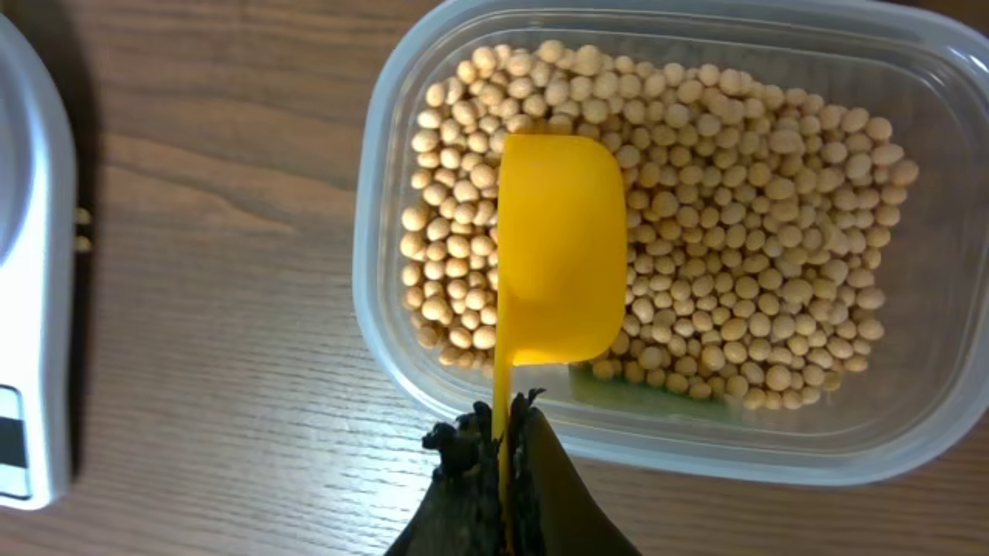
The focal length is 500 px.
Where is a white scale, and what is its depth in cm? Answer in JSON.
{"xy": [36, 138], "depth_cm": 19.2}
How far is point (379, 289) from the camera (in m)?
0.133
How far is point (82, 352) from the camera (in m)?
0.225
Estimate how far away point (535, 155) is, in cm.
11.8
